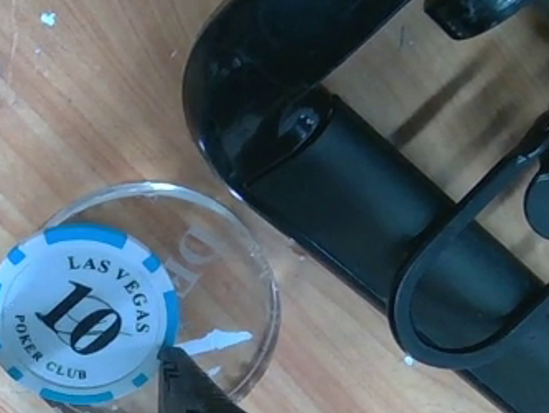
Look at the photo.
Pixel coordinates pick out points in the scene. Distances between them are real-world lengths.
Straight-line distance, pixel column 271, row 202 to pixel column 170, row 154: 24 mm.
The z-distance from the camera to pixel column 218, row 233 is 152 mm.
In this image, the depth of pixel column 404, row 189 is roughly 134 mm.
